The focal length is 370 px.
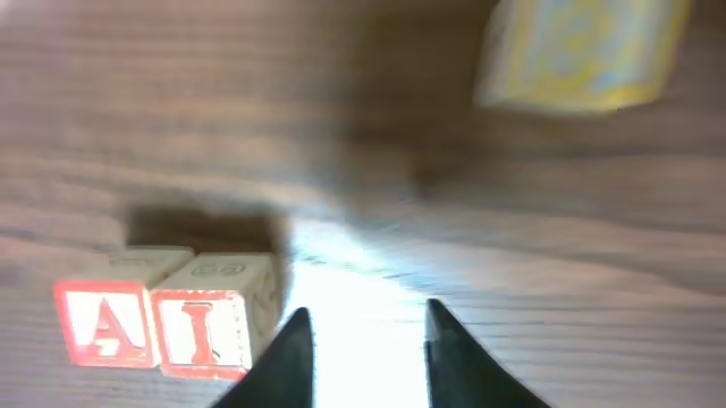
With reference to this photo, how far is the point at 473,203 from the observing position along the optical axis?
0.415 ft

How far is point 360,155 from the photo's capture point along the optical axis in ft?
0.415

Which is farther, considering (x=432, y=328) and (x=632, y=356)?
(x=632, y=356)

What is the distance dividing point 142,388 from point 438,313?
0.142 m

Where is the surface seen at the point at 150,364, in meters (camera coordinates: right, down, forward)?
(-0.067, 0.052, 0.116)

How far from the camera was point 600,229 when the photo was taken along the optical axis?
0.125m

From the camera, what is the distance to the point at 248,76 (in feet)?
0.408

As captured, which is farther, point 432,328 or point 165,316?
point 165,316

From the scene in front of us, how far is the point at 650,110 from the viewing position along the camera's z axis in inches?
4.55

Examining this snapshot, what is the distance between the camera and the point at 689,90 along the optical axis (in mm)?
113

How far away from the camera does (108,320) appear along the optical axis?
11.4 centimetres

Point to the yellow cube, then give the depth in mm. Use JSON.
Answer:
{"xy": [579, 51], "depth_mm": 87}

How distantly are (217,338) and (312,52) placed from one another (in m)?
0.095

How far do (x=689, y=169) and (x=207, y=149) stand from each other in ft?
0.531

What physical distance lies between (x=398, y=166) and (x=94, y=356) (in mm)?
117

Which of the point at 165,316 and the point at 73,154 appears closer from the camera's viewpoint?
the point at 165,316

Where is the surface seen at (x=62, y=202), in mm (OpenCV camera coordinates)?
(-114, 0, 141)

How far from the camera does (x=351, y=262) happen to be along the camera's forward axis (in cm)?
13.5
